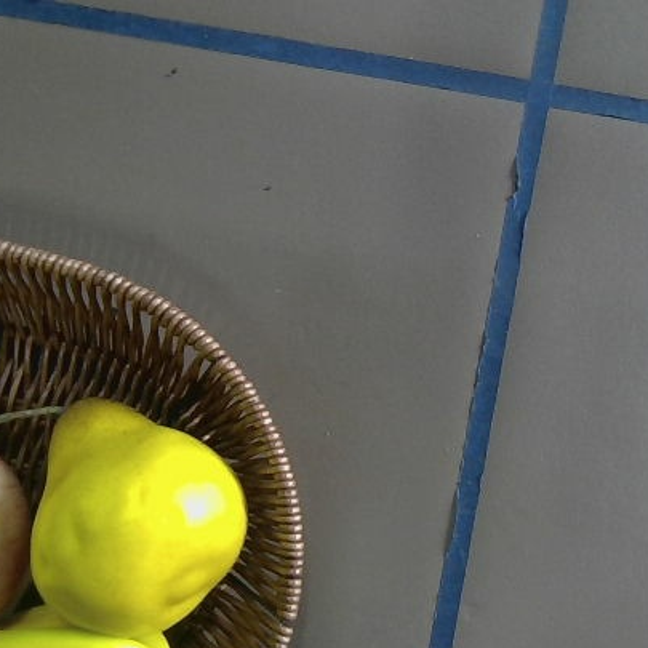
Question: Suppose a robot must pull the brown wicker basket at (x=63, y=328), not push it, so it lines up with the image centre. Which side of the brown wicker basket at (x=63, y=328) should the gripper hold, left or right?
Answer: Right.

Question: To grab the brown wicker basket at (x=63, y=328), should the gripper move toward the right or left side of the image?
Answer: Left.

